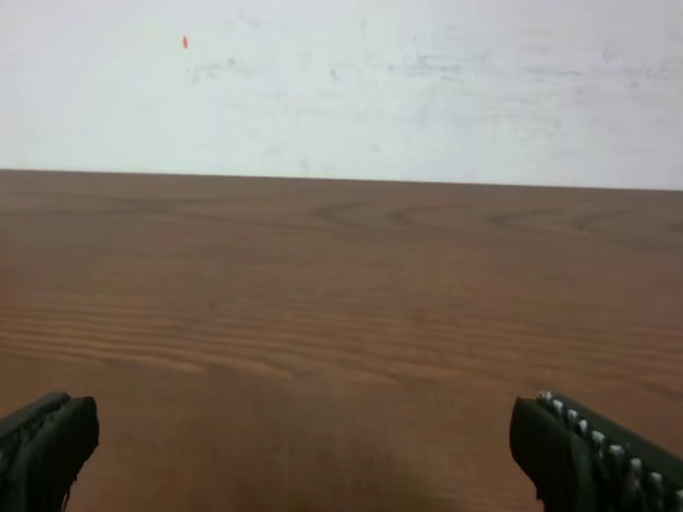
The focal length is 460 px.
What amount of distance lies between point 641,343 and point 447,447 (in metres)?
0.193

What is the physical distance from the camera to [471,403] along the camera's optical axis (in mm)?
309

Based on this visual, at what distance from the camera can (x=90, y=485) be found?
0.244 m

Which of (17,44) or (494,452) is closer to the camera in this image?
(494,452)

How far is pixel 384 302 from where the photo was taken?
0.397 m

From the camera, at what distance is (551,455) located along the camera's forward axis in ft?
0.274

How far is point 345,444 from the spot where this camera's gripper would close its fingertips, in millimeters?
199

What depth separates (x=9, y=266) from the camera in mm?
417

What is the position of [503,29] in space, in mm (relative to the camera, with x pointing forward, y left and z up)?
(523, -177, 251)

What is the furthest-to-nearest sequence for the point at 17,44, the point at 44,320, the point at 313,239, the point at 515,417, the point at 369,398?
the point at 17,44 > the point at 313,239 > the point at 44,320 > the point at 369,398 > the point at 515,417

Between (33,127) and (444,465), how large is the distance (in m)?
0.638

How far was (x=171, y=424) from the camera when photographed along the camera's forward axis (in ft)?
0.923

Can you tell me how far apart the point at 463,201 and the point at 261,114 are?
0.271 m

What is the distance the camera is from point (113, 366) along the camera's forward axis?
320 millimetres

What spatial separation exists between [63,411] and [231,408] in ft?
0.750

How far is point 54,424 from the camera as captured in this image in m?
0.075

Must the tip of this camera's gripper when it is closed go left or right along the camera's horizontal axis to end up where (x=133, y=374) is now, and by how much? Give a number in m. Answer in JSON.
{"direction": "left", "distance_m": 0.139}

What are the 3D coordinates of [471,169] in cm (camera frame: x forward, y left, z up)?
(60.7, -16.5, 11.1)

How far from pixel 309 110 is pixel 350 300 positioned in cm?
28.3

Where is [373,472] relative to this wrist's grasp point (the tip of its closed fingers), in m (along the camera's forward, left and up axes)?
(0.168, -0.026, -0.089)

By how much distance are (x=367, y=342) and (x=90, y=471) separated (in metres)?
0.201

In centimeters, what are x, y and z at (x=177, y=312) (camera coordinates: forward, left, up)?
(37.4, 13.6, -4.6)

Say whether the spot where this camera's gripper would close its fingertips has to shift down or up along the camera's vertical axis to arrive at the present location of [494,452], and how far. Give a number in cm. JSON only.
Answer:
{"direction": "down", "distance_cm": 8.3}

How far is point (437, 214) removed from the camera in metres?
0.539

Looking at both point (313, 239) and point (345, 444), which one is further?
point (313, 239)

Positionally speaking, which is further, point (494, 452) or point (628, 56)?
point (628, 56)

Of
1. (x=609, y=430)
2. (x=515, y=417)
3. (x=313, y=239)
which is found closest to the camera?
(x=609, y=430)
